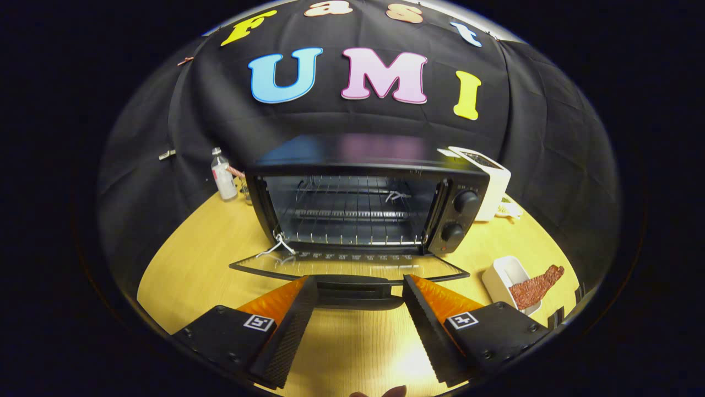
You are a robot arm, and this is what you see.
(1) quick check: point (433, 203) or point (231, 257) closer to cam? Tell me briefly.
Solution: Comparing how far point (433, 203) and point (231, 257) are from the camera, the nearer is point (433, 203).
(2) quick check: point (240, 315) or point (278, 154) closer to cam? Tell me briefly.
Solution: Comparing how far point (240, 315) and point (278, 154) are from the camera, the nearer is point (240, 315).
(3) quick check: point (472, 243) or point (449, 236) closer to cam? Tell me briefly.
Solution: Comparing how far point (472, 243) and point (449, 236) are from the camera, the nearer is point (449, 236).
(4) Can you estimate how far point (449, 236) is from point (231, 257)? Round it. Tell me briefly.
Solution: The real-world distance between point (231, 257) and point (449, 236) is approximately 40 cm.
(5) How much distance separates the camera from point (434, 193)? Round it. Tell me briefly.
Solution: Point (434, 193) sits 24 cm from the camera.
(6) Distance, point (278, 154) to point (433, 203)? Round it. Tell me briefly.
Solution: The 3D distance between point (278, 154) and point (433, 203) comes to 24 cm.
